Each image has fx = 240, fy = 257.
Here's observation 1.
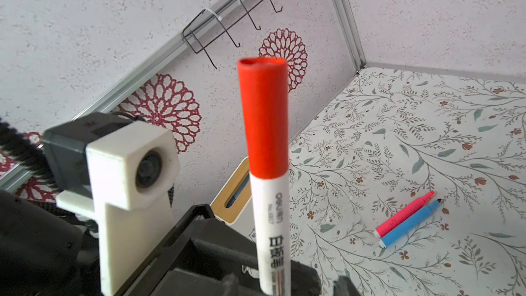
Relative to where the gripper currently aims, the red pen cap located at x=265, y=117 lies 1cm left and 6cm up.
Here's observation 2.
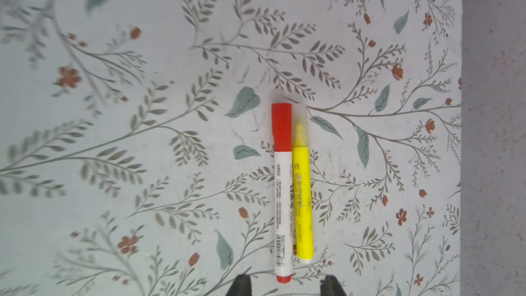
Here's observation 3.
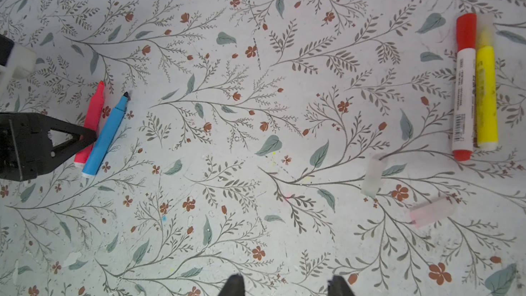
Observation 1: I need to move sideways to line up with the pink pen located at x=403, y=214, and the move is 20cm right.
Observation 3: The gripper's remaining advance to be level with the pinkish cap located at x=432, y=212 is 12cm.
